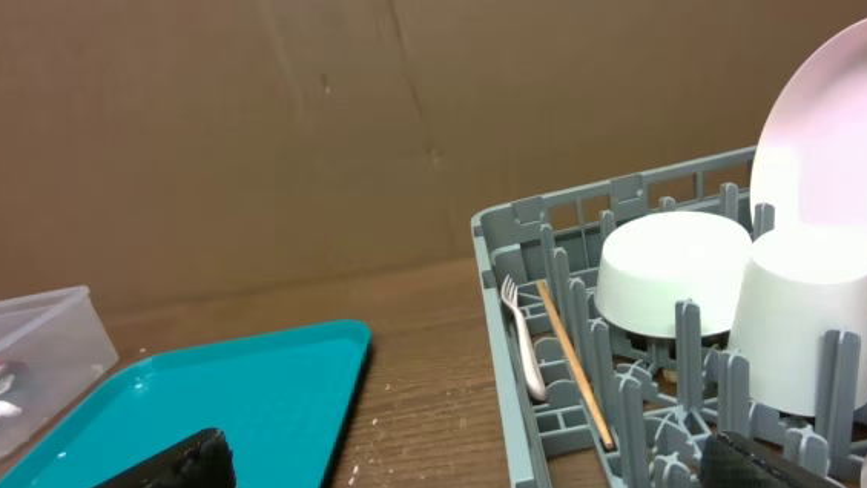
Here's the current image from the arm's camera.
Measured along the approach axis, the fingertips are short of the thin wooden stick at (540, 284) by 14.6 inches.
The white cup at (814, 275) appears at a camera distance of 9.6 inches.
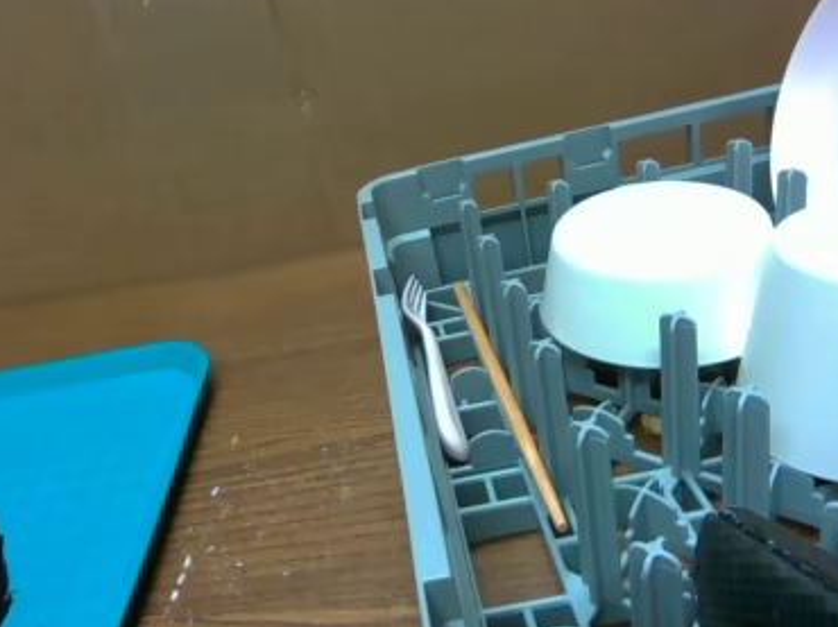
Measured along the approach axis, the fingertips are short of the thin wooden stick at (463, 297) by 14.1 inches.
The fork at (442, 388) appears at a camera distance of 14.9 inches.
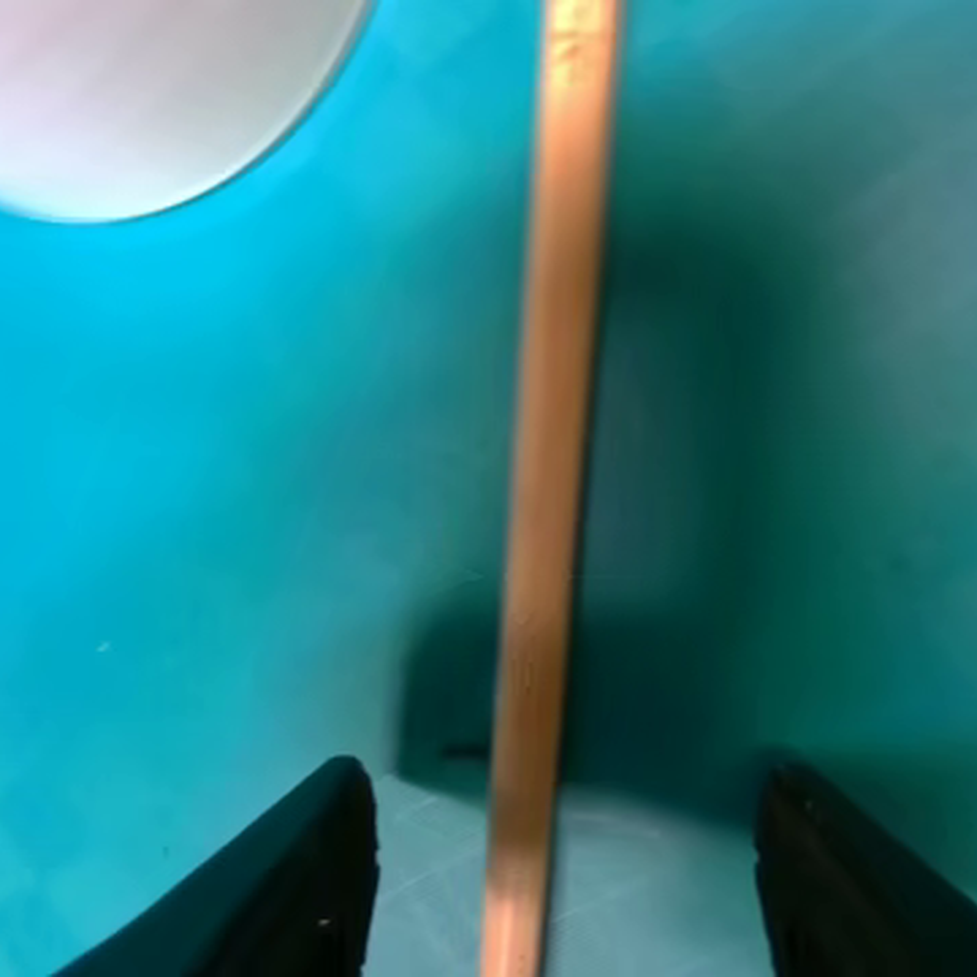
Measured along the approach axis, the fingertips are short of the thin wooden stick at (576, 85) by 1.1 inches.
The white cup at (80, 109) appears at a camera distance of 3.0 inches.
